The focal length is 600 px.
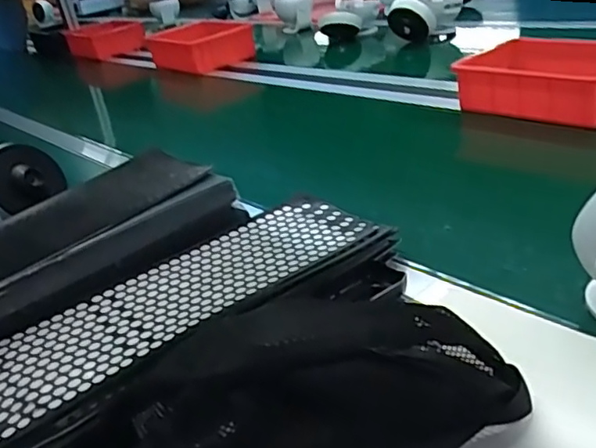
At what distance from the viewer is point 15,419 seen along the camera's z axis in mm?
431

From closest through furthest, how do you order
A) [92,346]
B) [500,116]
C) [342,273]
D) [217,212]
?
[92,346], [342,273], [217,212], [500,116]

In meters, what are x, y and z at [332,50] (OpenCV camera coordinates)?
(0.091, -0.451, 1.555)

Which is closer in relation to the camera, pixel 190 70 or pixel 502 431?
pixel 502 431

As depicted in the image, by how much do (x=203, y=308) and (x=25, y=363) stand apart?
147mm

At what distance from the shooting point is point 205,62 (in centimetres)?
145.2

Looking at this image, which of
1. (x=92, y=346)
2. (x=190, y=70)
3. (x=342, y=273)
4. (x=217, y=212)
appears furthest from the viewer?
(x=190, y=70)

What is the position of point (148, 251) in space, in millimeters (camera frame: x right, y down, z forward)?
(-150, 28, 597)

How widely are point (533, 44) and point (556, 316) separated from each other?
25.79 inches

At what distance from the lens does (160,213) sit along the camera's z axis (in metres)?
0.594

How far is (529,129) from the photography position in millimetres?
903

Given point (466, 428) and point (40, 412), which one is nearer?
point (466, 428)

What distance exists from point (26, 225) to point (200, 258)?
0.201 meters

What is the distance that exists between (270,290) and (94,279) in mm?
173

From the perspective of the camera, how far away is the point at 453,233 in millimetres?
636

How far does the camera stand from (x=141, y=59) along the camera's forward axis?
79.29 inches

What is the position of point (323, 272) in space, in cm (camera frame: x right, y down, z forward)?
(2.3, 4.3, 52.8)

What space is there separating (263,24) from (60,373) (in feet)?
5.867

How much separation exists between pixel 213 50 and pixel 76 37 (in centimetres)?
72.9

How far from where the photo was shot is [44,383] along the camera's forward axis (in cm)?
45.5

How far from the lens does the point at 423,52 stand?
138.8 centimetres

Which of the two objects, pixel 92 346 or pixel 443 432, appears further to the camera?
pixel 92 346

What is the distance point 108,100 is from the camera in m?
2.091
